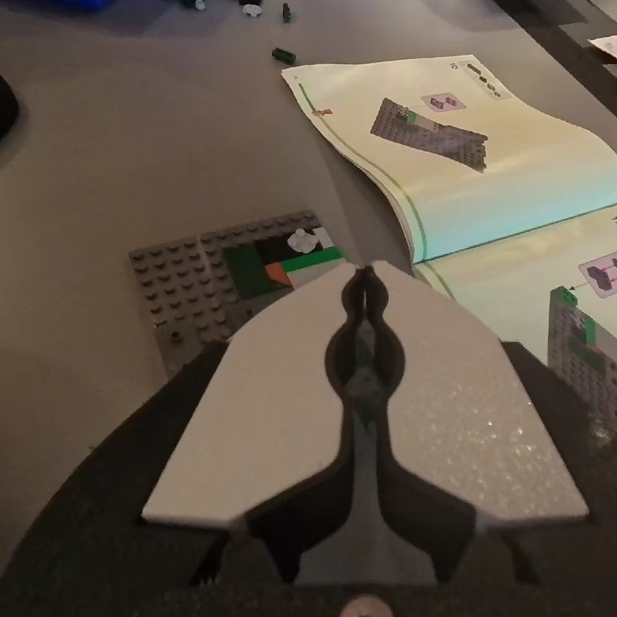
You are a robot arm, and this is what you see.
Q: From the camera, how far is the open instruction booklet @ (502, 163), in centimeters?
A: approx. 26.8 cm
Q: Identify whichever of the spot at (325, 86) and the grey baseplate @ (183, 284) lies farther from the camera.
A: the spot at (325, 86)
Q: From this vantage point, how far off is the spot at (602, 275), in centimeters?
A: approx. 25.1 cm
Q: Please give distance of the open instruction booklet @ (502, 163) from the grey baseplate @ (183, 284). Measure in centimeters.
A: approx. 19.6 cm
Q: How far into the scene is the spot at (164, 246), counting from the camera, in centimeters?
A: approx. 24.2 cm
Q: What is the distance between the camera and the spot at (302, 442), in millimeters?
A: approx. 76 mm
